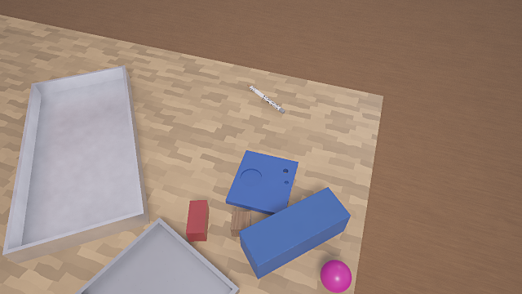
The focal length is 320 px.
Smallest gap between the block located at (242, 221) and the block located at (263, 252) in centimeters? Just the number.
0.7
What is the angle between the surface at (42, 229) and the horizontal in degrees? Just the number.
0
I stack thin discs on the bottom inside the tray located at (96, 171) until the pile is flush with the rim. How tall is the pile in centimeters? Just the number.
2.9
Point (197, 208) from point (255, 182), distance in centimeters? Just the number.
11.2
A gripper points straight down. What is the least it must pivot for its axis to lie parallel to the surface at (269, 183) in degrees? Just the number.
90
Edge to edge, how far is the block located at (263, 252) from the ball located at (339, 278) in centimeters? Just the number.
3.2
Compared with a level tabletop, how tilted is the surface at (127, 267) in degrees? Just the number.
0
